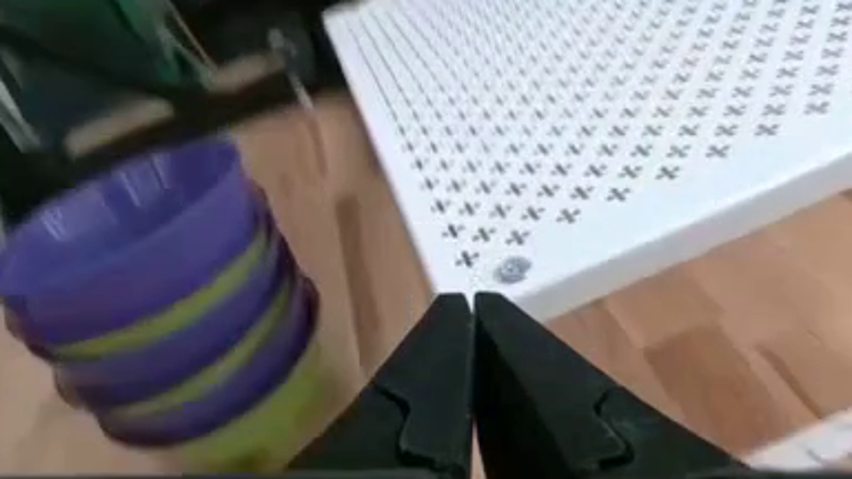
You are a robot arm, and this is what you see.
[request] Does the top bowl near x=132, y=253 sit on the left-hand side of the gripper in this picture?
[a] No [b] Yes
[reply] [b]
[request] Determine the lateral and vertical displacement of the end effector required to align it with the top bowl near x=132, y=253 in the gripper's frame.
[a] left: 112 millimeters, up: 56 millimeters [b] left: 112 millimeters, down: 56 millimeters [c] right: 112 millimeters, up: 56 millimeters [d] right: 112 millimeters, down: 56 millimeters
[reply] [b]
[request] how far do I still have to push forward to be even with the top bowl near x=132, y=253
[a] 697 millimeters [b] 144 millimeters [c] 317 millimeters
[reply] [b]
